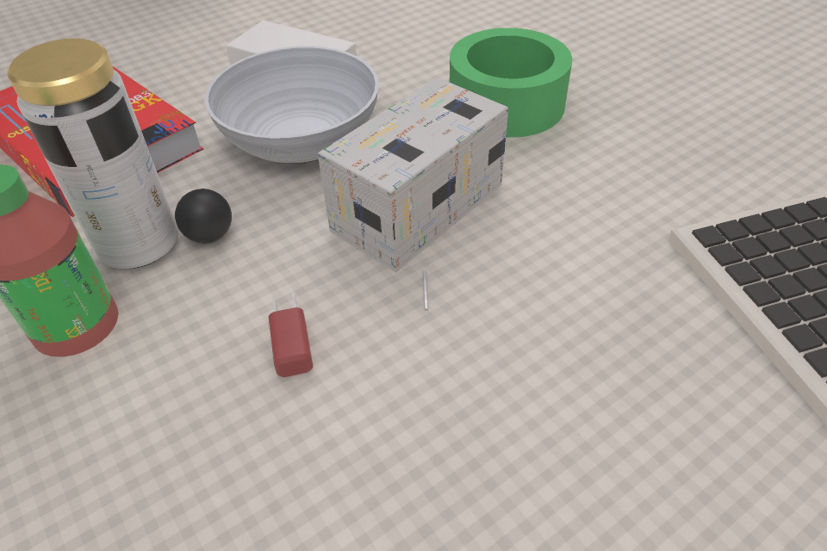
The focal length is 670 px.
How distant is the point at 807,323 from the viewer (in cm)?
41.3

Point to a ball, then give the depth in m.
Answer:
[203,215], 0.470 m

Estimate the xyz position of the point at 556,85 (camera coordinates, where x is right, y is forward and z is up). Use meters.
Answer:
(0.119, 0.559, 0.159)

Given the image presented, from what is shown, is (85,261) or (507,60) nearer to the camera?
(85,261)

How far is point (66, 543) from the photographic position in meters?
0.344

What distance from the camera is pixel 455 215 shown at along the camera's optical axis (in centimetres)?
49.8

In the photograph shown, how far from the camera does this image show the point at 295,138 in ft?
1.652

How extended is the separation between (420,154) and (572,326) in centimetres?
15.1

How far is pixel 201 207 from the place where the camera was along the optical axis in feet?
1.541

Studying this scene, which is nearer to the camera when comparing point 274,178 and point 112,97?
point 112,97

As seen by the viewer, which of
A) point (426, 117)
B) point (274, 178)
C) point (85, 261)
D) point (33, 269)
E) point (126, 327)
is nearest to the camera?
point (33, 269)

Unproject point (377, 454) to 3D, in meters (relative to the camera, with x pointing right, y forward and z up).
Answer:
(-0.020, 0.374, -0.100)

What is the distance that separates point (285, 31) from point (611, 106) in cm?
33.0

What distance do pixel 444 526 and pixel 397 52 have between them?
499mm

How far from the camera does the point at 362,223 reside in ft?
1.519

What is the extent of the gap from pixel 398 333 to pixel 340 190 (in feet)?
0.349

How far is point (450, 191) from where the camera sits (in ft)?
1.562

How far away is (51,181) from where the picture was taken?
51.0 centimetres
